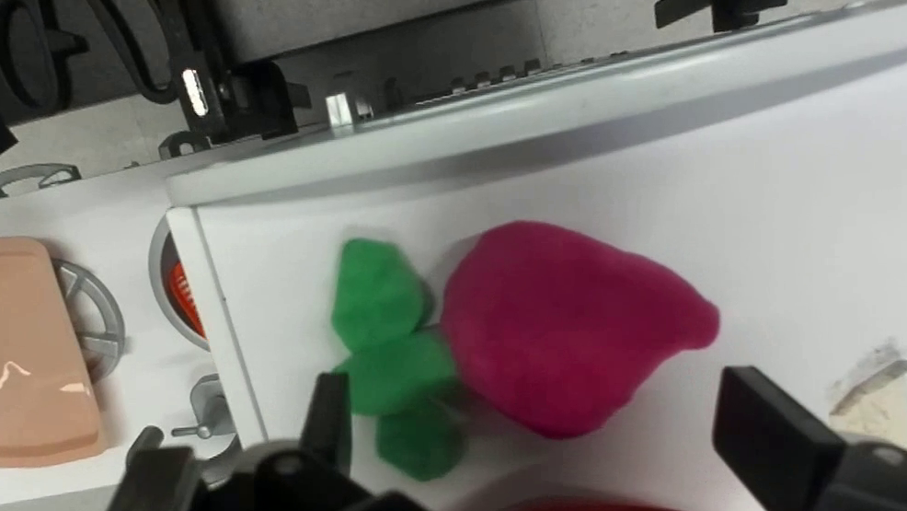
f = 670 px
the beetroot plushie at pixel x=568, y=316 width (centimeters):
5.8
